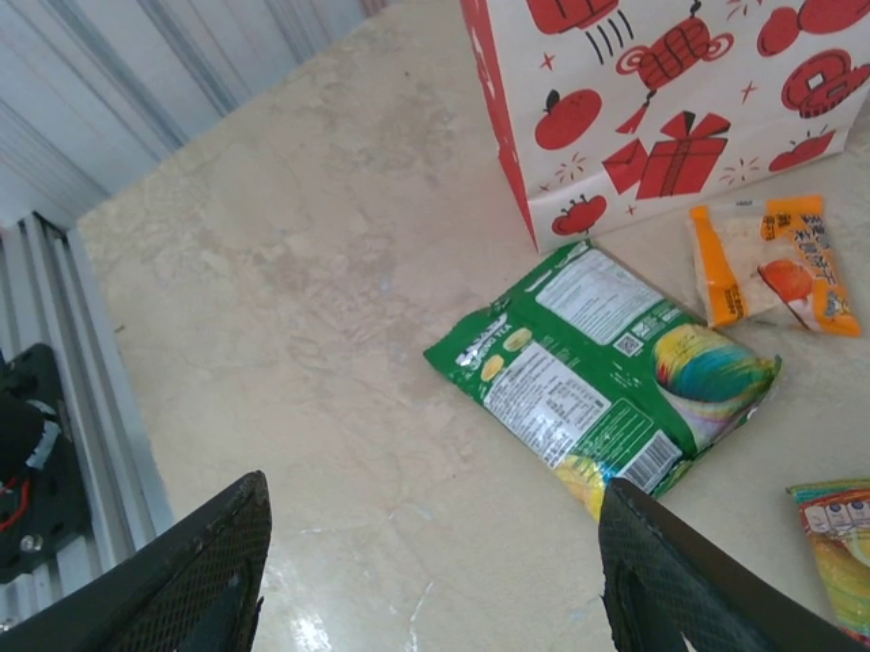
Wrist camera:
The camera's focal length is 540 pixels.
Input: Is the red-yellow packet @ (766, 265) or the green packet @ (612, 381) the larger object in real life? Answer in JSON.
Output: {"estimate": "green packet"}
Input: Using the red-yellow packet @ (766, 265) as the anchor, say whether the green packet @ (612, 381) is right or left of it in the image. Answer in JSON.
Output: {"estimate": "left"}
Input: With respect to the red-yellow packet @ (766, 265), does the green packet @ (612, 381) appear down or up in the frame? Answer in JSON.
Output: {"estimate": "down"}
